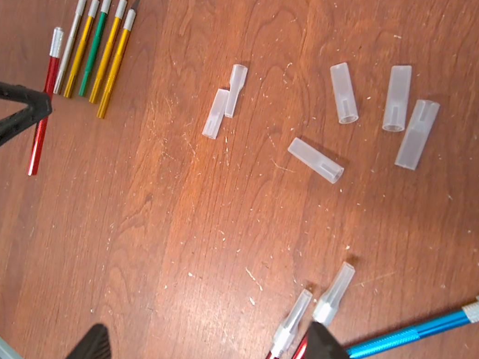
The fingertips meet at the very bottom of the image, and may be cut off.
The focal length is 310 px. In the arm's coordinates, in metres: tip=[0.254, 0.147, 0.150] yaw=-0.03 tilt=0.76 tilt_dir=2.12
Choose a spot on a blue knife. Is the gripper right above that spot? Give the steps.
Blue knife: pixel (414, 337)
Going straight down, the gripper lands at: (303, 272)
Error right in the image ≈ 0.065 m
Error up in the image ≈ -0.028 m
Image right, in the arm's axes = (cos(yaw), sin(yaw)) = (cos(-0.03), sin(-0.03)) = (1.000, -0.030)
Image up, in the arm's axes = (-sin(yaw), cos(yaw)) = (0.030, 1.000)
Move = error right · image right + error up · image up = 0.065 · (1.000, -0.030) + (-0.028) · (0.030, 1.000) = (0.064, -0.030) m
Target = tip + move = (0.254, 0.147) + (0.064, -0.030) = (0.318, 0.117) m
Length of the move = √(0.064² + (-0.030)²) = 0.071 m
Lined up (within 0.02 m)? 0.071 ≥ 0.02, so no
